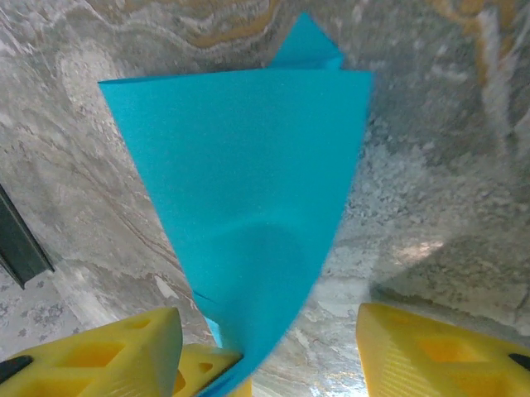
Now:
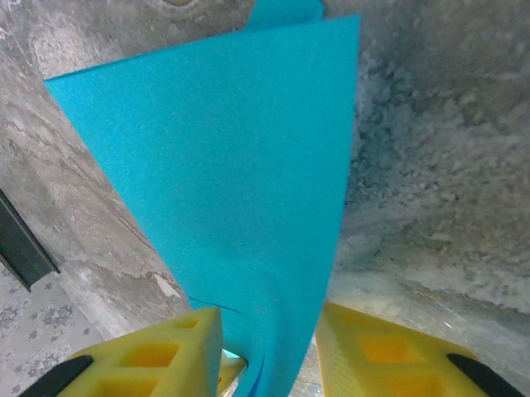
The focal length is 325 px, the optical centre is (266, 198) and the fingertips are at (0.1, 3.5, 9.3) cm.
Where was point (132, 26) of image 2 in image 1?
[157, 58]
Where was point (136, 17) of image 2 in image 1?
[162, 52]
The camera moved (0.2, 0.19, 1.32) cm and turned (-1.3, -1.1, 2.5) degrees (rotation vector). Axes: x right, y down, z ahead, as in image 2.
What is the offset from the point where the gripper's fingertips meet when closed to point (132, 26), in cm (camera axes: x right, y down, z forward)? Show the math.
In image 1: (157, 58)
Lens distortion: small
Corrected for the turn = (157, 58) rotated by (1.3, 1.1, -2.5) degrees = (157, 55)
Parallax in y = 55 - 26 = 29 px
Pixels from centre = 55 - 198 = -143 px
Depth = (focal length × move down - pixels from centre × move ahead) / parallax = (325 × 0.19 - (-143) × 1.32) / 29 = (61.75 - (-188.76)) / 29 = 250.51 / 29 = 8.6 cm
Right of the camera = (x - centre x) × depth / focal length = (132 - 266) × 8.6 / 325 = -3.5 cm
Down from the camera = (y - centre y) × depth / focal length = (26 - 198) × 8.6 / 325 = -4.6 cm
From the fingertips = (right, down, depth) - fingertips = (-3.5, -4.6, 8.6) - (0.1, 3.5, 9.3) = (-3.6, -8.1, -0.7) cm
Would closing now pinch that exact spot? no
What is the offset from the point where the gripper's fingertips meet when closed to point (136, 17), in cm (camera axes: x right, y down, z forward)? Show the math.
In image 1: (162, 52)
Lens distortion: small
Corrected for the turn = (162, 52) rotated by (1.3, 1.1, -2.5) degrees = (161, 49)
Parallax in y = 49 - 17 = 32 px
Pixels from centre = 49 - 198 = -149 px
Depth = (focal length × move down - pixels from centre × move ahead) / parallax = (325 × 0.19 - (-149) × 1.32) / 32 = (61.75 - (-196.68)) / 32 = 258.43 / 32 = 8.1 cm
Right of the camera = (x - centre x) × depth / focal length = (136 - 266) × 8.1 / 325 = -3.2 cm
Down from the camera = (y - centre y) × depth / focal length = (17 - 198) × 8.1 / 325 = -4.5 cm
From the fingertips = (right, down, depth) - fingertips = (-3.2, -4.5, 8.1) - (0.1, 3.5, 9.3) = (-3.3, -8.0, -1.2) cm
Would closing now pinch that exact spot? no
